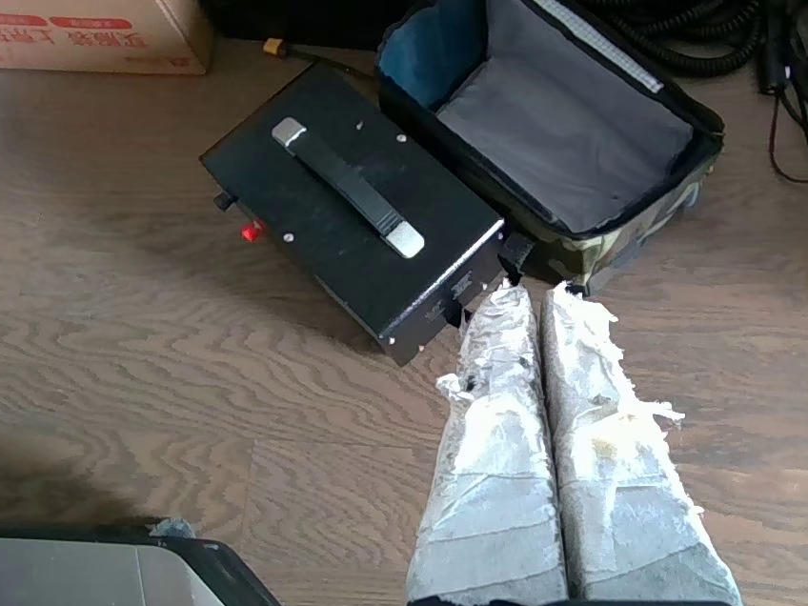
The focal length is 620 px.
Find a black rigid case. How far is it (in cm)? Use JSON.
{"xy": [406, 293], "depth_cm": 57.8}
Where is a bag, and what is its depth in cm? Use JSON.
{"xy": [567, 130], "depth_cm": 77.0}
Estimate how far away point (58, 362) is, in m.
0.71
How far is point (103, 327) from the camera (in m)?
0.72
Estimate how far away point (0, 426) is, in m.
0.69
